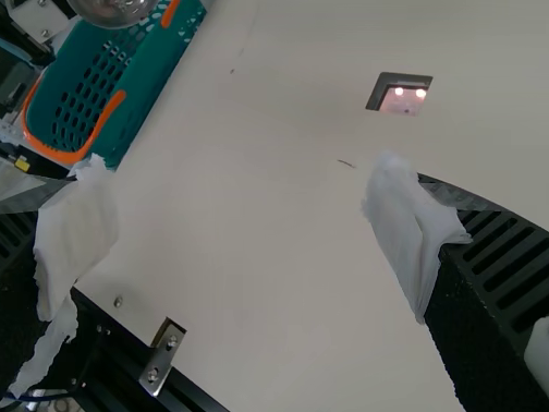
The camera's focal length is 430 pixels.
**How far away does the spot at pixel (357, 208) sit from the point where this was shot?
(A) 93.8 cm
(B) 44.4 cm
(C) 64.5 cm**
(B)

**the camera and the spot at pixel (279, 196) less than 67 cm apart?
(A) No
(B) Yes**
(B)

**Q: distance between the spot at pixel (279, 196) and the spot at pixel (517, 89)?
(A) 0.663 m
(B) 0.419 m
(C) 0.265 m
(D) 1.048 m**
(C)

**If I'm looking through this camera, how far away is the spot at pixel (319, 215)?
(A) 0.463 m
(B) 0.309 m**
(A)

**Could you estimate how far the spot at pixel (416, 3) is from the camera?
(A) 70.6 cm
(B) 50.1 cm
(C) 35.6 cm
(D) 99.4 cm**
(B)

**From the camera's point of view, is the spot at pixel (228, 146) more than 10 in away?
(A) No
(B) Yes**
(B)

